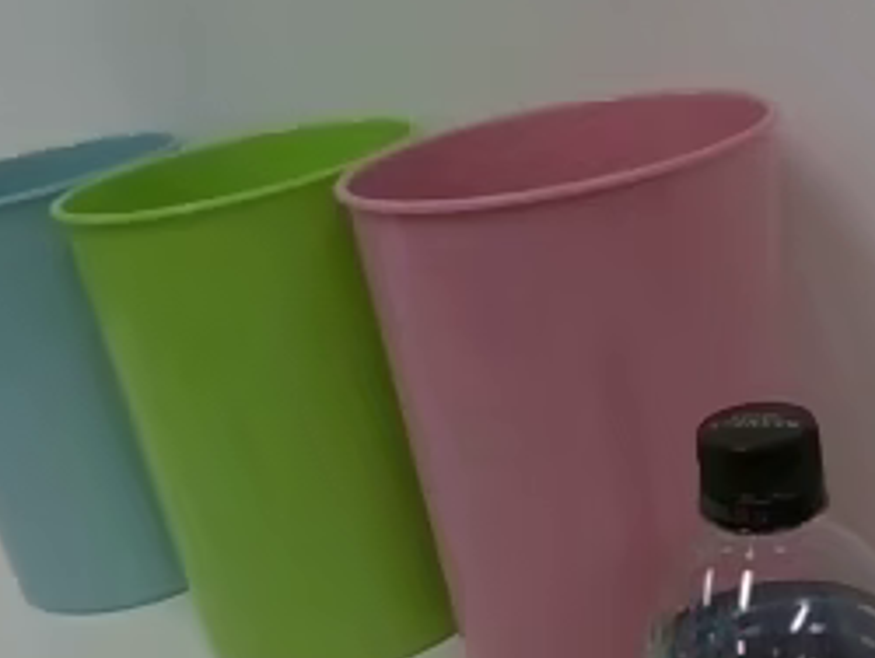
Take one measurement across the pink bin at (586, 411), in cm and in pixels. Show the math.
Real span: about 14.8 cm
Edge pixels: (420, 475), (798, 371)
Span in the image = sqrt((798 - 420)^2 + (475 - 371)^2) = 392 px
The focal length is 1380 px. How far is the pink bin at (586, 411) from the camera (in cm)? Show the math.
Depth = focal length * real span / span in the image = 1380 * 14.8 / 392 = 52.1 cm
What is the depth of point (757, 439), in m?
0.328
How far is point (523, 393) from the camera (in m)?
0.475
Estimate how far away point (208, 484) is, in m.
0.598
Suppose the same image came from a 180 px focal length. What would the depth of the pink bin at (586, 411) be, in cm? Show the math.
Depth = focal length * real span / span in the image = 180 * 14.8 / 392 = 6.8 cm
